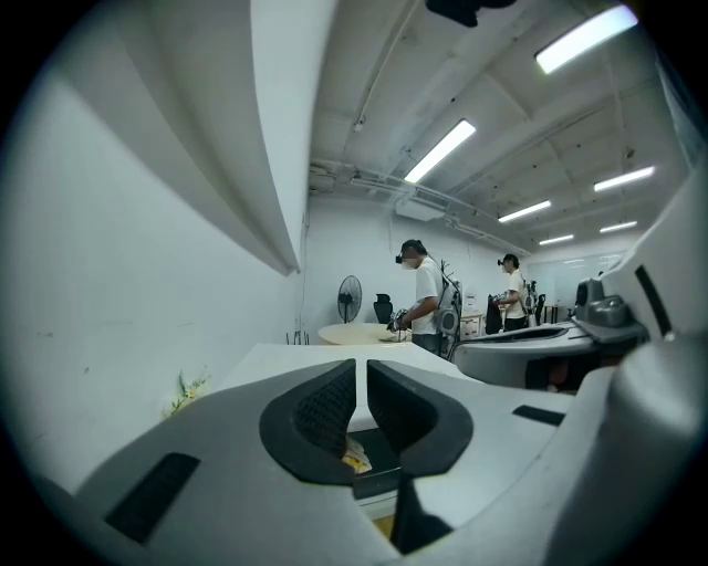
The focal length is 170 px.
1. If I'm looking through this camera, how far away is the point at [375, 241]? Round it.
3.2 meters
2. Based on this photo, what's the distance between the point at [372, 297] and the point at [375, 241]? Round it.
1.1 meters
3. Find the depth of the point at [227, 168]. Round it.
0.4 meters
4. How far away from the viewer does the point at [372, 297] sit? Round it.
3.1 meters
